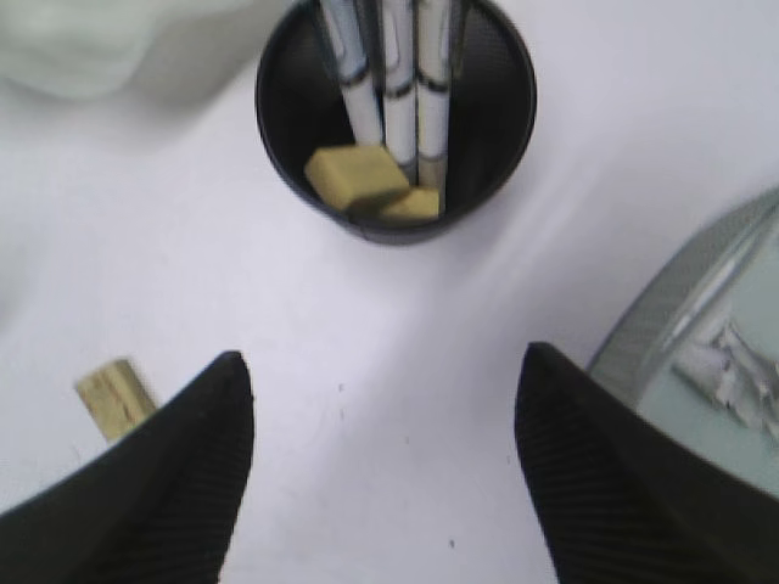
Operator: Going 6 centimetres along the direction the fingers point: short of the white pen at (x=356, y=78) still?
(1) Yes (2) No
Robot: (1) Yes
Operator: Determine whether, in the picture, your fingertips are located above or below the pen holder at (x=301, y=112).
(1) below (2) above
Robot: (1) below
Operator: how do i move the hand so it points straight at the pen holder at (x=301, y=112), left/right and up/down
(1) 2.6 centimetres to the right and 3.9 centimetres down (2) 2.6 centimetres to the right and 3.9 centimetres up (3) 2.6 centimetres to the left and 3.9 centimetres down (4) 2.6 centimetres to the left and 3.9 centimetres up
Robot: (4) 2.6 centimetres to the left and 3.9 centimetres up
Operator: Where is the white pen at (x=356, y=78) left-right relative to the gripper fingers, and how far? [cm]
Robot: 0.8 centimetres to the left
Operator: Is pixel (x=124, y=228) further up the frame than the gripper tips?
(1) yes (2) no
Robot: (1) yes
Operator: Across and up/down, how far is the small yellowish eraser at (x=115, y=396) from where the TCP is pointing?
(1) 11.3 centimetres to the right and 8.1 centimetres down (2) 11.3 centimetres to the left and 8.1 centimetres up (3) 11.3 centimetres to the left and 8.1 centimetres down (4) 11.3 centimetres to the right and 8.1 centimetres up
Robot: (3) 11.3 centimetres to the left and 8.1 centimetres down
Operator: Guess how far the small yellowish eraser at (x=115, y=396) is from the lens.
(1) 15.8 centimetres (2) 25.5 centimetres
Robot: (2) 25.5 centimetres
